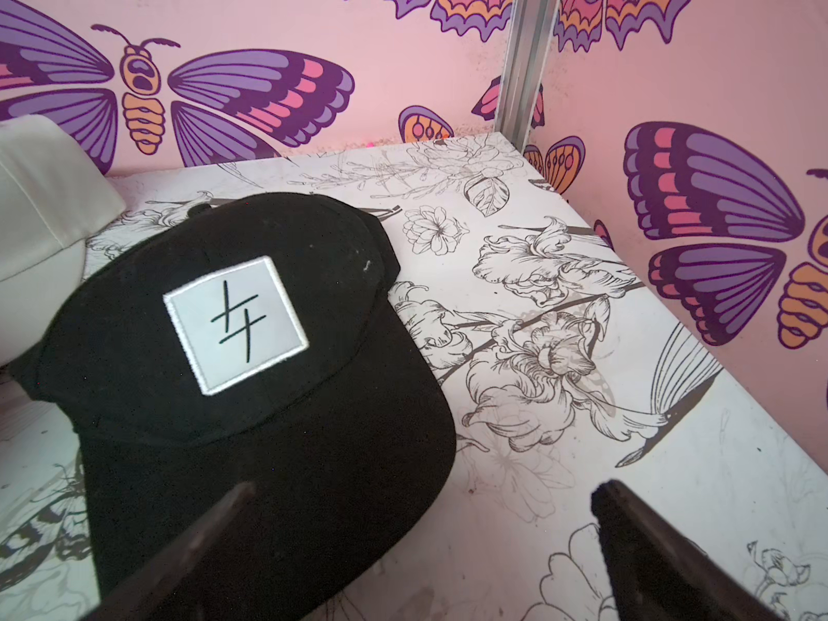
Along the tool axis, the cream-white baseball cap sits beyond the tool tip by one hundred ninety-five millimetres.
Depth aside, aligning with the cream-white baseball cap needs a move of two hundred ninety-five millimetres to the left and forty millimetres up.
Along the gripper's pointing direction, the brim located at column 348, row 460 lies ahead of the fingertips by forty-seven millimetres.
Horizontally, the brim located at column 348, row 460 is offset from the gripper to the left.
